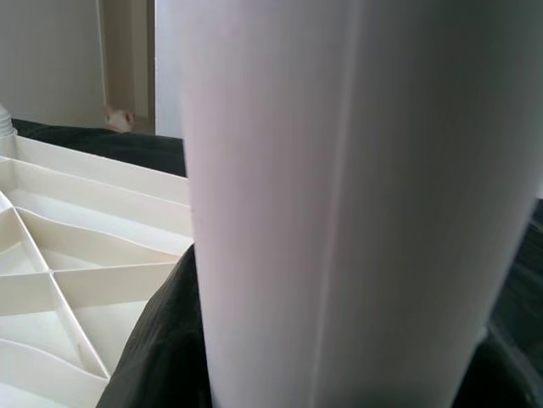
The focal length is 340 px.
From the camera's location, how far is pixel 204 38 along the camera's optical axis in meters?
0.049

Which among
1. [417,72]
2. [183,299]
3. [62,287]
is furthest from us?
[62,287]

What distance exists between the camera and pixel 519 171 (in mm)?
48

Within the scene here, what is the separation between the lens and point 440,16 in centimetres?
3.9

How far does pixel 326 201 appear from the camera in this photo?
0.155 feet

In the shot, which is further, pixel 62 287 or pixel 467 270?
pixel 62 287

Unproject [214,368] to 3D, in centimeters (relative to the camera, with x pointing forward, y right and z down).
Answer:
(6.3, -1.1, 3.1)

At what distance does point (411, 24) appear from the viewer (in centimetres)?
3.9

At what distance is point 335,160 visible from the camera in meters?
0.045

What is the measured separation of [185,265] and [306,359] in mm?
31

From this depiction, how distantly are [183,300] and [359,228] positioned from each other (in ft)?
0.120

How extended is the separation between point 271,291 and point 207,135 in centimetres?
2.7

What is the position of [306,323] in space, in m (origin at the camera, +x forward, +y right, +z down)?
(0.055, 0.006, 0.020)

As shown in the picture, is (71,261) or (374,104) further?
(71,261)

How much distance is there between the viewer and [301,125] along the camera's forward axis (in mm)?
45

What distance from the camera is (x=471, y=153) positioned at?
0.045 meters

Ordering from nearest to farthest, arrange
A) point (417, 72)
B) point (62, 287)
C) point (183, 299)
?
point (417, 72), point (183, 299), point (62, 287)

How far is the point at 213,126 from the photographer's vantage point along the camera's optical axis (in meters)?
0.053

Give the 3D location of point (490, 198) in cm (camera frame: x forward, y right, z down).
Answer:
(4.9, 3.1, 0.0)

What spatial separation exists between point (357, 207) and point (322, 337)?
23 millimetres

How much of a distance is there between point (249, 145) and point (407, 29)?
24mm
